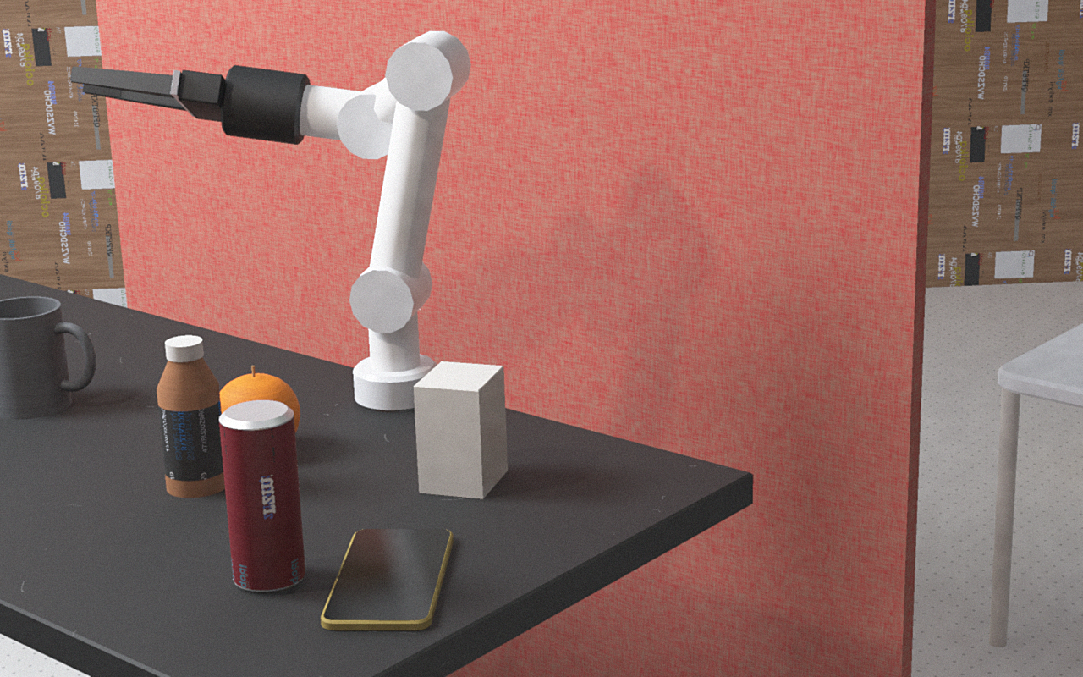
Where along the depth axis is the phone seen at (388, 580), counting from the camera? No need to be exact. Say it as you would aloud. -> one hundred thirty-two centimetres
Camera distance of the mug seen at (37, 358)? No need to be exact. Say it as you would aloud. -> one hundred sixty-nine centimetres
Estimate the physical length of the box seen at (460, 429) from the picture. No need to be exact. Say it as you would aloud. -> eleven centimetres
